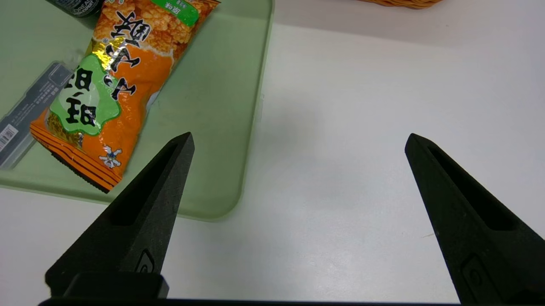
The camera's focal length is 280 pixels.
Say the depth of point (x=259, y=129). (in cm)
approximately 29.6 centimetres
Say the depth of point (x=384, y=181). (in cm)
approximately 28.7 centimetres
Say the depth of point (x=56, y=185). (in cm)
approximately 29.0 centimetres
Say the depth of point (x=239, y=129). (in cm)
approximately 29.5 centimetres
